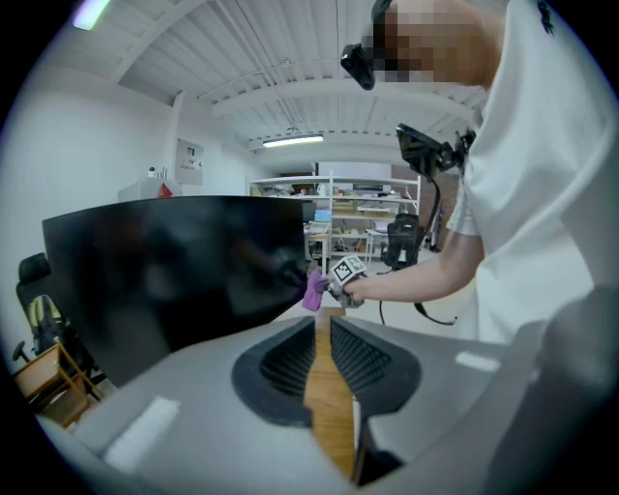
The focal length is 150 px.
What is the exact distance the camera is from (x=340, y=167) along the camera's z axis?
4.130 metres

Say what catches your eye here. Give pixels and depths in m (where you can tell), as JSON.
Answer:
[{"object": "screen", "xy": [174, 271]}, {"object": "cloth", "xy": [313, 288], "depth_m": 0.543}]

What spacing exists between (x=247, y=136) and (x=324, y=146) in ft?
5.650

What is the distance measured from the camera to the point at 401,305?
1.565 m

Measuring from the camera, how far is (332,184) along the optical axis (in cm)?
273.3

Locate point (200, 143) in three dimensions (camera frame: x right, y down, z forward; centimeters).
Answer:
(-154.8, -139.9, 144.6)

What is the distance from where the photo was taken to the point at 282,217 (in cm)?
39.9

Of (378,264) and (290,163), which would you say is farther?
(290,163)

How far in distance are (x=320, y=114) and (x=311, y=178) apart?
117.0 cm

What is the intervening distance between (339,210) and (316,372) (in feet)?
9.273

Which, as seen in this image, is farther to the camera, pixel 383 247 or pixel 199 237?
pixel 383 247

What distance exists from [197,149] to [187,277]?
7.375ft

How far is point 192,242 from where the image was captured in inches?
8.69

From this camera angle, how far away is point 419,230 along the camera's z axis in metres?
1.734

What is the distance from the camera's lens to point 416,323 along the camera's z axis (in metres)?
1.252

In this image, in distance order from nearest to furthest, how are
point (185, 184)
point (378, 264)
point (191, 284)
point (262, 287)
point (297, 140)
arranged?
point (191, 284), point (262, 287), point (185, 184), point (297, 140), point (378, 264)

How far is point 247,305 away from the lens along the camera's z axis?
1.066 feet

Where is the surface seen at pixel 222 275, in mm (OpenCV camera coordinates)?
(-191, 61, 274)
